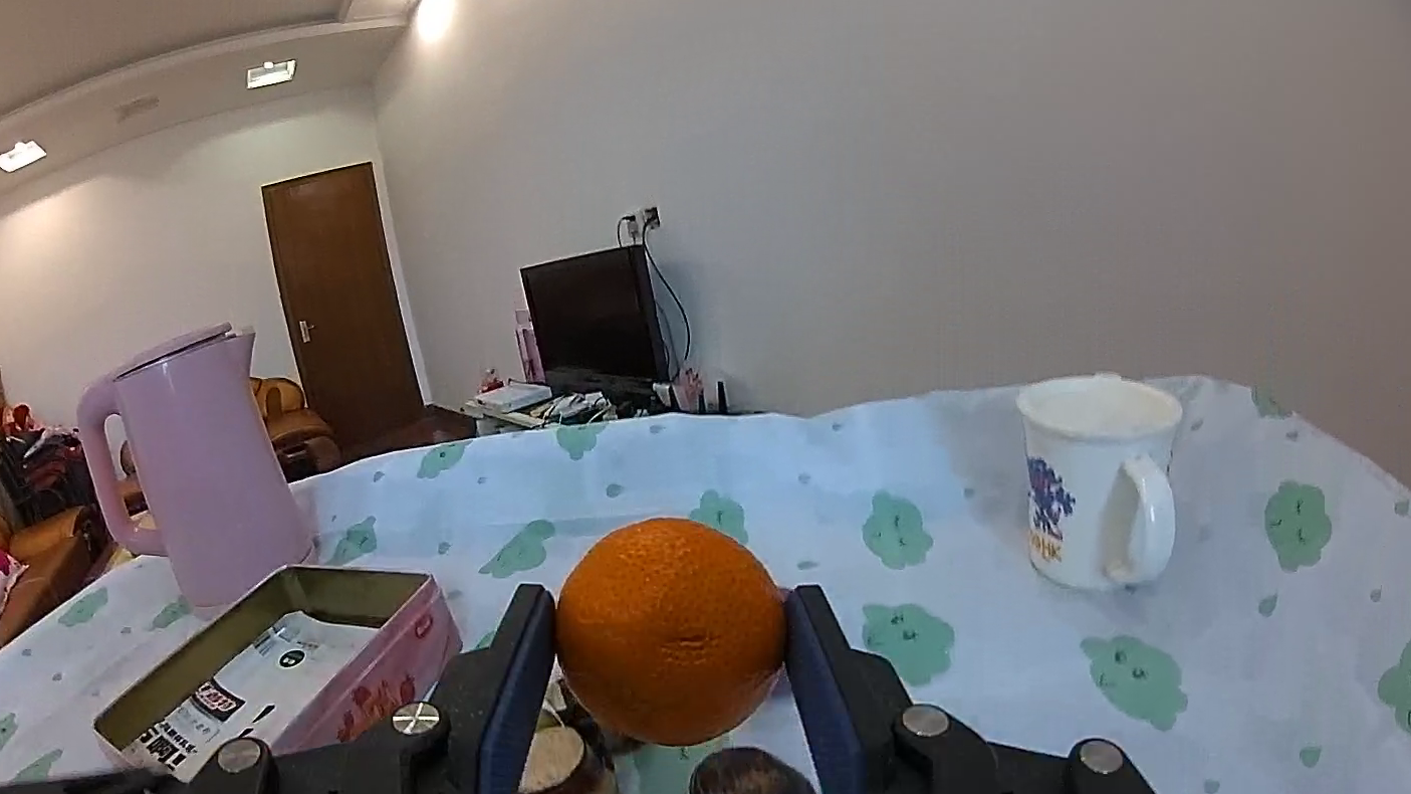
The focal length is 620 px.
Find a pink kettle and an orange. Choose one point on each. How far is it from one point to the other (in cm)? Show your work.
Pink kettle: at (225, 513), depth ~ 39.8 cm
Orange: at (671, 626), depth ~ 10.2 cm
Offset across the image ~ 35.2 cm
Depth offset = 39.8 - 10.2 = 29.6 cm
Straight-line distance = sqrt(offset across the image**2 + depth offset**2) = sqrt(35.2**2 + 29.6**2) = 46.0 cm
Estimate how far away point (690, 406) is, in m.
1.735
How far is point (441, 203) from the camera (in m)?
3.166
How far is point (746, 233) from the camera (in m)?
1.611
